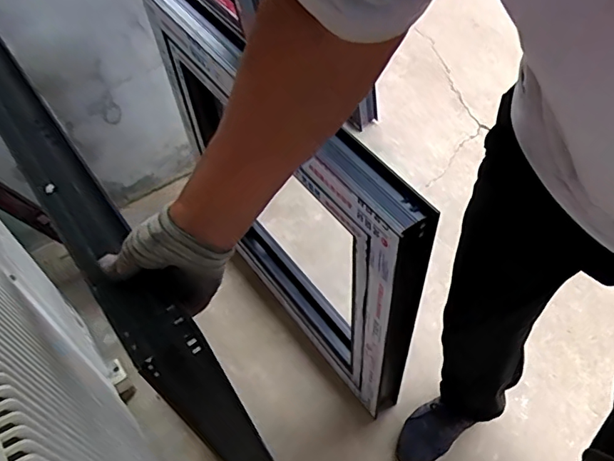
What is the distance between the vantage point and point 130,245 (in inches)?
20.20

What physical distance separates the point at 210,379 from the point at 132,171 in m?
0.738

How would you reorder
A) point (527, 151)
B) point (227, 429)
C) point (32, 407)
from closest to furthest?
1. point (527, 151)
2. point (32, 407)
3. point (227, 429)

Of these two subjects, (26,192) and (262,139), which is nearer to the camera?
(262,139)

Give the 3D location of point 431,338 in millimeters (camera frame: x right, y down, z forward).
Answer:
(311, 268, 1215)

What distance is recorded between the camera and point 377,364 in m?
0.909

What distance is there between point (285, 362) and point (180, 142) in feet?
2.351

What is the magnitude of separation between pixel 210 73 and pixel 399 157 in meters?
0.917

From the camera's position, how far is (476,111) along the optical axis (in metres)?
1.800

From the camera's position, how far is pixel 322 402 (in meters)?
1.127

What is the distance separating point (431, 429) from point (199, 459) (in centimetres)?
49.3

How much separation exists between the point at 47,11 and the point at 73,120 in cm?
24.0

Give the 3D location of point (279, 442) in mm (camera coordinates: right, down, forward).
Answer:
(-55, 454, 1072)

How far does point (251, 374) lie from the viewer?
1.211 meters

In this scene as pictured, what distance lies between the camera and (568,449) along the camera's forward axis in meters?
1.023

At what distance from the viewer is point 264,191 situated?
46.7cm

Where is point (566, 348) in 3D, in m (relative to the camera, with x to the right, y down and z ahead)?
(0.647, 0.294, 1.182)

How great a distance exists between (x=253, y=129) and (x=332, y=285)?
983 mm

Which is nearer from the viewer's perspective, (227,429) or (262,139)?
(262,139)

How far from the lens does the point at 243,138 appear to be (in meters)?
0.429

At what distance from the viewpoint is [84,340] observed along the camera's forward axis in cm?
106.1

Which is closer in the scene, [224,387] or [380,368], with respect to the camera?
[380,368]

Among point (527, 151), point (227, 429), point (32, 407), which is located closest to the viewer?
point (527, 151)
